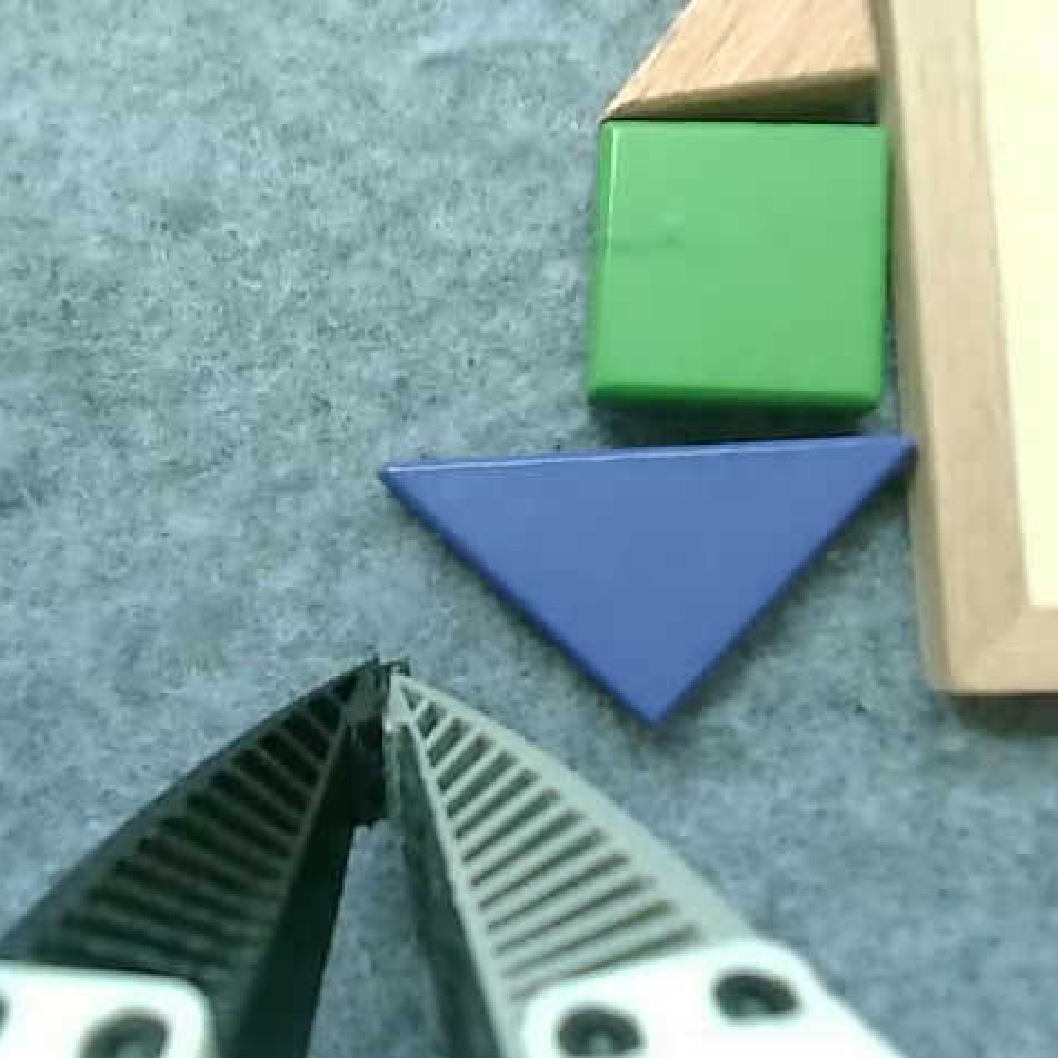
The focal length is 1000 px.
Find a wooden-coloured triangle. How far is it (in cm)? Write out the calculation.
Pixel: (765, 63)
Endpoints: (644, 60), (877, 54)
Apparent span = √((877 − 644)² + (60 − 54)²) = 233 px
Physical span ≈ 2.7 cm
Depth = focal length × physical span ÷ apparent span = 1000 × 2.7 ÷ 233 = 11.6 cm
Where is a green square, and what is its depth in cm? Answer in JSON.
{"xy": [739, 263], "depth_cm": 11.7}
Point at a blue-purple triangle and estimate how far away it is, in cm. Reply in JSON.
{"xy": [659, 545], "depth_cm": 11.6}
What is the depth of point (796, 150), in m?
0.118
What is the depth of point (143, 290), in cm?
13.3
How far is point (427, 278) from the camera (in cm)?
13.0
